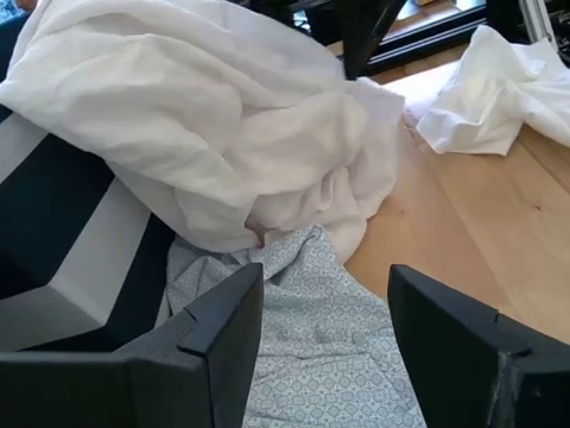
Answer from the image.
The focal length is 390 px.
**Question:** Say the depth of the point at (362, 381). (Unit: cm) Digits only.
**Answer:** 26.8

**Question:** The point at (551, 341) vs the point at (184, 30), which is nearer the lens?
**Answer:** point at (551, 341)

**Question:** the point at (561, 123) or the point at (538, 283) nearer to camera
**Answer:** point at (538, 283)

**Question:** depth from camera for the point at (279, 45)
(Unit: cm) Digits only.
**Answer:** 32.6

